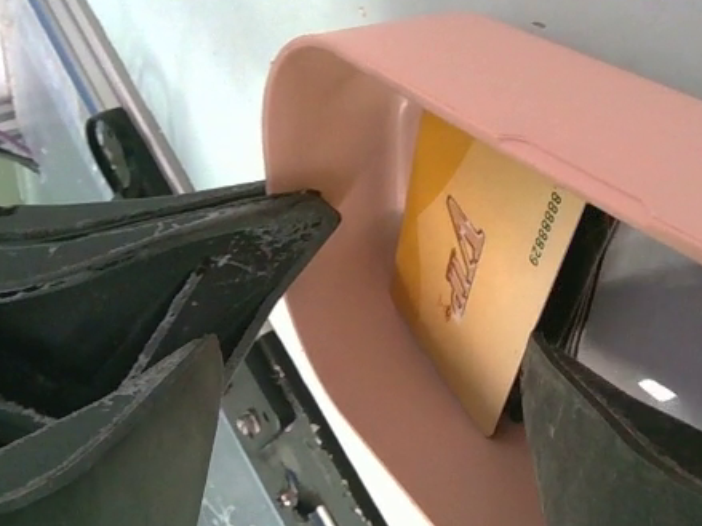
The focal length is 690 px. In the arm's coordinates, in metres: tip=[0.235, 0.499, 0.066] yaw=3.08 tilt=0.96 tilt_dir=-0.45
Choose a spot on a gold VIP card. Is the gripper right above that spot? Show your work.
Gold VIP card: at (491, 218)
Spot straight below the gripper: (465, 302)
Offset right in the picture ≈ 0.006 m
Offset up in the picture ≈ 0.024 m
Picture right, in the arm's axes = (cos(yaw), sin(yaw)) = (cos(3.08), sin(3.08)) = (-0.998, 0.062)
Picture up, in the arm's axes = (-sin(yaw), cos(yaw)) = (-0.062, -0.998)
Move = offset right * picture right + offset up * picture up = 0.006 * (-0.998, 0.062) + 0.024 * (-0.062, -0.998) = (-0.007, -0.024) m
Goal = tip + move = (0.235, 0.499) + (-0.007, -0.024) = (0.228, 0.475) m
Length of the move = sqrt((-0.007)^2 + (-0.024)^2) = 0.025 m
Lined up (within 0.02 m)? 0.025 >= 0.02, so no
